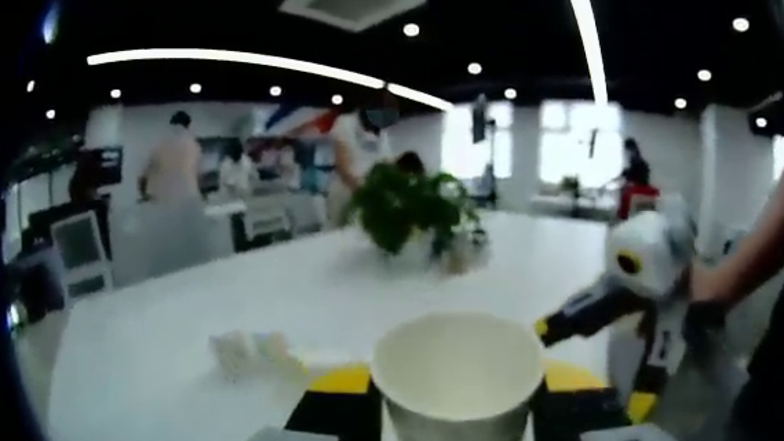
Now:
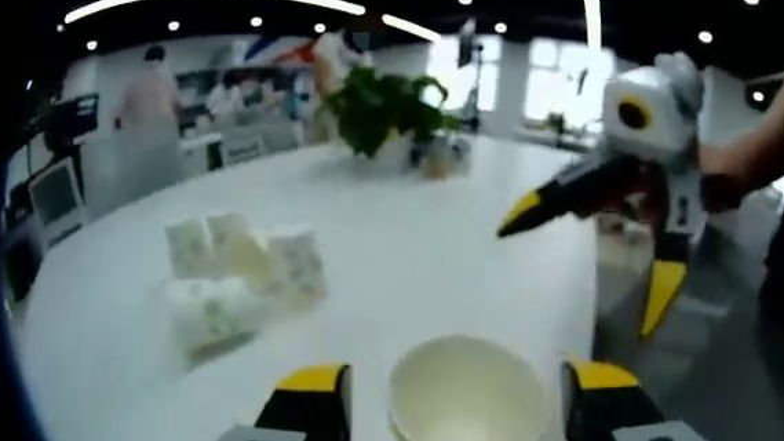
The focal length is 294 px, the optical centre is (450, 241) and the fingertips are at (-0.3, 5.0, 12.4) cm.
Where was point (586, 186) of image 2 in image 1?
[588, 316]
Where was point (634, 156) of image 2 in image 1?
[631, 291]
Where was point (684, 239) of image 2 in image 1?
[662, 371]
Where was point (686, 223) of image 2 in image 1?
[666, 356]
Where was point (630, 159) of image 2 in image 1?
[627, 293]
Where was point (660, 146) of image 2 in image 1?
[651, 288]
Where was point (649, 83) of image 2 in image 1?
[642, 238]
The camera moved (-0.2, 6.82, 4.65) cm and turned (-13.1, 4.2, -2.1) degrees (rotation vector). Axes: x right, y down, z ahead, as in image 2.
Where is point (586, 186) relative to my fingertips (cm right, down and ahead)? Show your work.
Same point in image 1: (588, 316)
Lens distortion: too large to triangulate
Depth ≈ 22.6 cm
Right of the camera ≈ 11.4 cm
Down from the camera ≈ -4.6 cm
From the fingertips = (right, down, depth) - fingertips = (11.4, -4.6, 22.6) - (-0.3, 5.0, 12.4) = (11.7, -9.6, 10.2) cm
Would the fingertips close on that exact spot? no
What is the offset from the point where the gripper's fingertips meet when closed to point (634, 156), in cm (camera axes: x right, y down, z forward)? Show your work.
Same point in image 1: (631, 291)
Lens distortion: too large to triangulate
Depth ≈ 20.1 cm
Right of the camera ≈ 15.2 cm
Down from the camera ≈ -7.0 cm
From the fingertips = (right, down, depth) - fingertips = (15.2, -7.0, 20.1) - (-0.3, 5.0, 12.4) = (15.5, -12.0, 7.7) cm
Would the fingertips close on that exact spot? no
